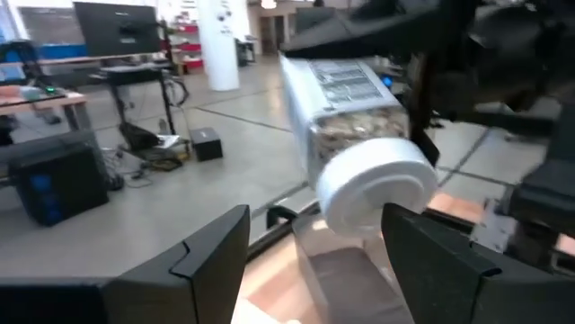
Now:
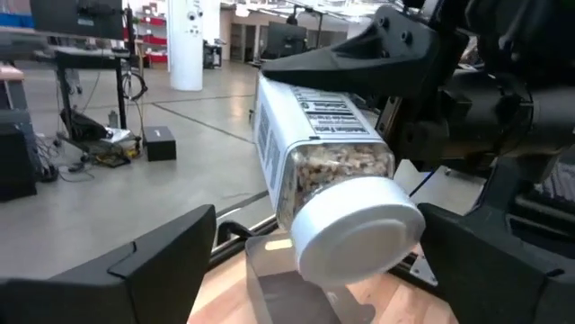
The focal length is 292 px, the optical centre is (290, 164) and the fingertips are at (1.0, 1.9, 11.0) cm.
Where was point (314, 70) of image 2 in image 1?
[330, 41]
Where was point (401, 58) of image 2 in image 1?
[417, 10]
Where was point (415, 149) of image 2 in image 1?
[445, 103]
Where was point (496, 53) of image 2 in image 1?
out of view
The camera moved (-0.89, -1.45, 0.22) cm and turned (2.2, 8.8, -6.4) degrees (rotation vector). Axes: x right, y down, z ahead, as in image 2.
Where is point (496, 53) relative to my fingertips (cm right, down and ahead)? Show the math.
Same point in image 1: out of view, so can't triangulate
Depth by eye ≈ 18.7 cm
Right of the camera ≈ 13.4 cm
Down from the camera ≈ -7.2 cm
Offset = (right, down, depth) - fingertips = (13.4, -7.2, 18.7) - (1.0, 1.9, 11.0) = (12.4, -9.1, 7.7) cm
Between the fingers? no
